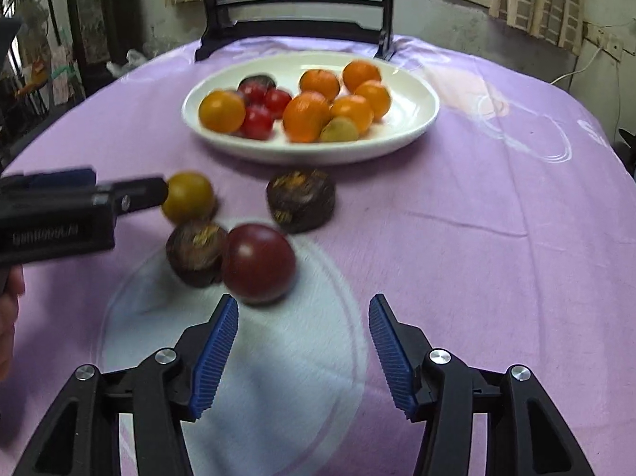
For grasp planning: is the width of the dark red fruit near (259, 266) more than 2 cm? (Y/N) Answer: Y.
Can you tell whether the purple cloth near (505, 234) is farther from the camera or closer to it than the white oval plate near (414, 111)? Answer: Closer.
Please say whether the dark red fruit near (259, 266) appears left or right of the purple cloth near (505, 234) in the photo. Answer: Left.
Seen from the wrist camera, is moving the orange near (374, 92) toward the purple cloth near (505, 234) a move to the right or to the left? Answer: Right.
To put the dark red fruit near (259, 266) where the white oval plate near (414, 111) is, should it go right or left in the photo? Answer: Right.
